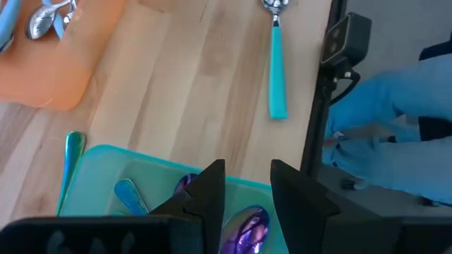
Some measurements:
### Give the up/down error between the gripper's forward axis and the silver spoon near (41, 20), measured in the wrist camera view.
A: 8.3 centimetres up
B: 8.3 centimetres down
A

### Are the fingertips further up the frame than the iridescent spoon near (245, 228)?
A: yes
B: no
A

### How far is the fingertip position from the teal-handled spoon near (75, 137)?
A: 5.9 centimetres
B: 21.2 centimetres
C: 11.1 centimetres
B

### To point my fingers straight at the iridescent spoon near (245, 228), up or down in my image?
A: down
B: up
A

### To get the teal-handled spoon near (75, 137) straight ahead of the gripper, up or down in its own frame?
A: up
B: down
B

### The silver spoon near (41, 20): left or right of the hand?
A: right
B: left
B

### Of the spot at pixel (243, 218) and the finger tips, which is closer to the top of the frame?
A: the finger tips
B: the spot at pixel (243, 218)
A

